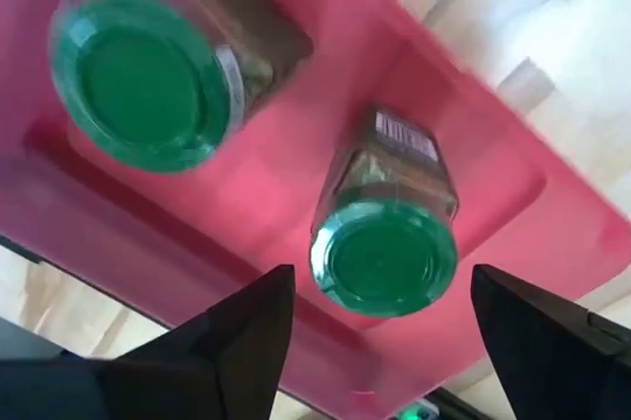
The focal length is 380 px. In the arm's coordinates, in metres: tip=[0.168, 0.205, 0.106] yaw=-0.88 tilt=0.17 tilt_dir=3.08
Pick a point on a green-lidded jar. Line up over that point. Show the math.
Green-lidded jar: pixel (385, 257)
Going straight down, the gripper lands at: (385, 274)
Error right in the image ≈ -0.001 m
Error up in the image ≈ 0.006 m
Image right, in the arm's axes = (cos(yaw), sin(yaw)) = (cos(-0.88), sin(-0.88)) = (0.637, -0.771)
Image up, in the arm's axes = (-sin(yaw), cos(yaw)) = (0.771, 0.637)
Move = error right × image right + error up × image up = -0.001 × (0.637, -0.771) + 0.006 × (0.771, 0.637) = (0.004, 0.005) m
Goal = tip + move = (0.168, 0.205) + (0.004, 0.005) = (0.172, 0.210) m
Distance to move = √(0.004² + 0.005²) = 0.006 m
Lined up before the move (within 0.02 m)? 0.006 < 0.02, so yes
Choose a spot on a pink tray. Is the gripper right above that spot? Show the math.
Pink tray: pixel (166, 238)
Going straight down, the gripper lands at: (385, 274)
Error right in the image ≈ -0.136 m
Error up in the image ≈ -0.053 m (measured in the arm's xy plane; from this camera angle, the point appears above the landing spot)
Image right, in the arm's axes = (cos(yaw), sin(yaw)) = (cos(-0.88), sin(-0.88)) = (0.637, -0.771)
Image up, in the arm's axes = (-sin(yaw), cos(yaw)) = (0.771, 0.637)
Move = error right × image right + error up × image up = -0.136 × (0.637, -0.771) + (-0.053) × (0.771, 0.637) = (-0.127, 0.071) m
Goal = tip + move = (0.168, 0.205) + (-0.127, 0.071) = (0.041, 0.276) m
Distance to move = √((-0.127)² + 0.071²) = 0.145 m
Lined up (within 0.02 m)? 0.145 ≥ 0.02, so no
